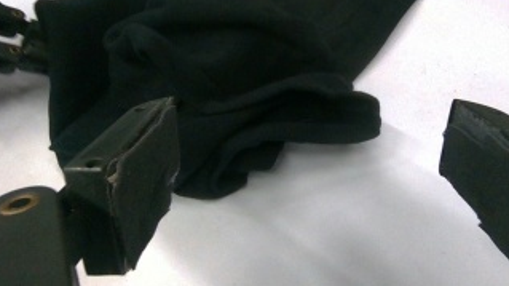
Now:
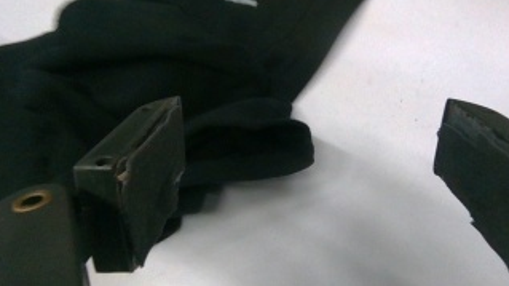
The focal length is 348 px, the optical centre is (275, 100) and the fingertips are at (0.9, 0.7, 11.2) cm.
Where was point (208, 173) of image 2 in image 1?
[286, 133]
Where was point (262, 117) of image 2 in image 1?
[334, 88]
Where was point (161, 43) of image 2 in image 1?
[248, 13]
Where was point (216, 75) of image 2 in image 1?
[291, 48]
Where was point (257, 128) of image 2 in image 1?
[332, 97]
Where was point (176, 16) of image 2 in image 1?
out of view
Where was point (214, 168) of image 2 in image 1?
[291, 130]
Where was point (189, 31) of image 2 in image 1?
[270, 5]
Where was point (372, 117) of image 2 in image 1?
[427, 103]
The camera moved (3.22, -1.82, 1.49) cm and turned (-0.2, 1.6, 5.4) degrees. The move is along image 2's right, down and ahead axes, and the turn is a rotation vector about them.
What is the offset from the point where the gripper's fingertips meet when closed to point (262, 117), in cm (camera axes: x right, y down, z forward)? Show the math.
Same point in image 1: (334, 88)
Lens distortion: small
Without the rotation = (334, 88) rotated by (0.2, -1.6, -5.4) degrees = (323, 82)
Disparity in x = 323 - 262 = 61 px
Pixels from centre = 323 - 275 = 48 px
Depth = (focal length * move right - pixels from centre * move ahead) / disparity = (348 * 3.22 - 48 * 1.49) / 61 = (1120.56 - 71.52) / 61 = 1049.04 / 61 = 17.2 cm
Right of the camera = (x - centre x) * depth / focal length = (262 - 275) * 17.2 / 348 = -0.6 cm
Down from the camera = (y - centre y) * depth / focal length = (117 - 100) * 17.2 / 348 = 0.8 cm
From the fingertips = (right, down, depth) - fingertips = (-0.6, 0.8, 17.2) - (0.9, 0.7, 11.2) = (-1.5, 0.1, 6.0) cm
Would closing now pinch that exact spot? no
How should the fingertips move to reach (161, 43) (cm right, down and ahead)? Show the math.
Same point in image 1: (248, 13)
Lens distortion: small
Without the rotation = (248, 13) rotated by (0.2, -1.6, -5.4) degrees = (230, 15)
Disparity in x = 230 - 161 = 69 px
Pixels from centre = 230 - 275 = -45 px
Depth = (focal length * move right - pixels from centre * move ahead) / disparity = (348 * 3.22 - (-45) * 1.49) / 69 = (1120.56 - (-67.05)) / 69 = 1187.61 / 69 = 17.2 cm
Right of the camera = (x - centre x) * depth / focal length = (161 - 275) * 17.2 / 348 = -5.6 cm
Down from the camera = (y - centre y) * depth / focal length = (43 - 100) * 17.2 / 348 = -2.8 cm
From the fingertips = (right, down, depth) - fingertips = (-5.6, -2.8, 17.2) - (0.9, 0.7, 11.2) = (-6.5, -3.5, 6.0) cm
Would closing now pinch that exact spot? no
